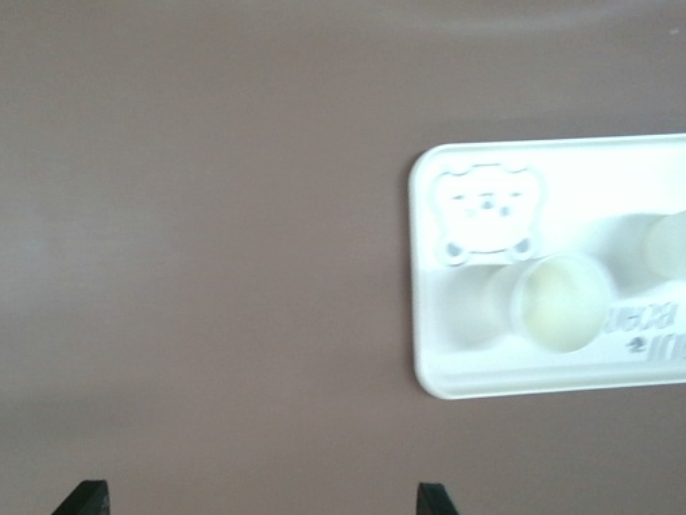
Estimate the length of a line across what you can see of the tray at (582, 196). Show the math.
True span ≈ 22.3 cm
Edges: (563, 140), (575, 389)
Span in the image = √((575 − 563)² + (389 − 140)²) = 249 px
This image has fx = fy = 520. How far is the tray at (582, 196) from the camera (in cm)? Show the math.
Depth = focal length × true span ÷ span in the image = 520 × 22.3 ÷ 249 = 46.6 cm
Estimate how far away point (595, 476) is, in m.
0.488
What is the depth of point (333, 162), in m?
0.451
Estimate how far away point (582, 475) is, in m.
0.487
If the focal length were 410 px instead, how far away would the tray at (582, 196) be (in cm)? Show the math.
Depth = focal length × true span ÷ span in the image = 410 × 22.3 ÷ 249 = 36.7 cm
